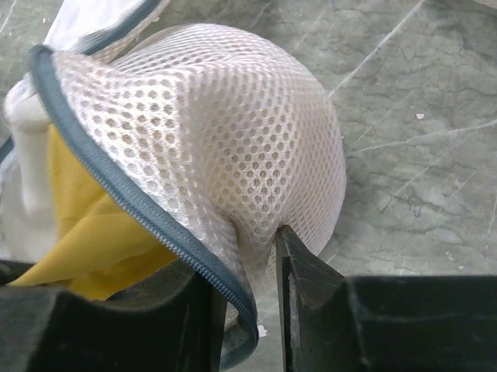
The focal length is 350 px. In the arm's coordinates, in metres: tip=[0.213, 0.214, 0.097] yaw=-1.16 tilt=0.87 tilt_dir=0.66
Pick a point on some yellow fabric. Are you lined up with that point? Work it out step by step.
Yellow fabric: at (104, 255)
Where the gripper would land, going straight down: (253, 232)
Gap right in the image ≈ -0.034 m
Gap up in the image ≈ -0.001 m
Image right, in the arm's axes = (cos(yaw), sin(yaw)) = (cos(-1.16), sin(-1.16)) = (0.399, -0.917)
Image up, in the arm's axes = (-sin(yaw), cos(yaw)) = (0.917, 0.399)
Move = gap right · image right + gap up · image up = -0.034 · (0.399, -0.917) + (-0.001) · (0.917, 0.399) = (-0.014, 0.031) m
Target = tip + move = (0.213, 0.214) + (-0.014, 0.031) = (0.199, 0.245) m
Distance to move = √((-0.014)² + 0.031²) = 0.034 m
Lined up (within 0.02 m)? 0.034 ≥ 0.02, so no
